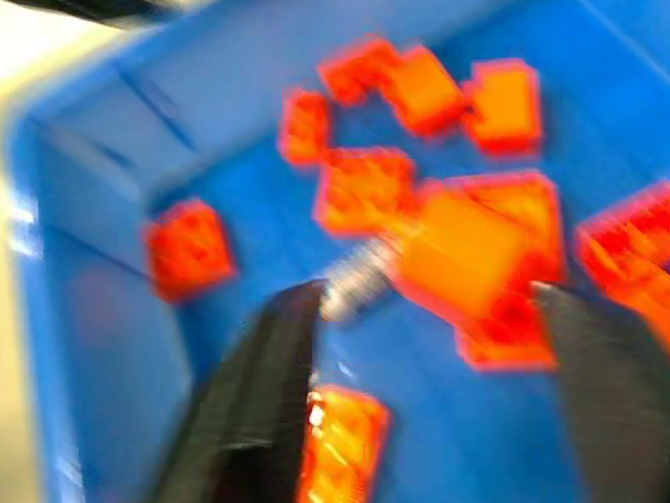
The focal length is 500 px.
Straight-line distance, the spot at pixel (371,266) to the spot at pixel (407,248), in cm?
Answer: Around 3.5 cm.
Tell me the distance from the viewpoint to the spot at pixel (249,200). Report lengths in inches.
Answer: Around 8.8 in.
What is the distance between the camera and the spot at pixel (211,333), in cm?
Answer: Around 20.1 cm.
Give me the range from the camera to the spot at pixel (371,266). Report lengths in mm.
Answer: Around 186 mm.
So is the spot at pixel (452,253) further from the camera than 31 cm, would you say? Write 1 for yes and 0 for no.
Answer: 0
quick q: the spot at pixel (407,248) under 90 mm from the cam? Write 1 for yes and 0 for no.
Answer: 0
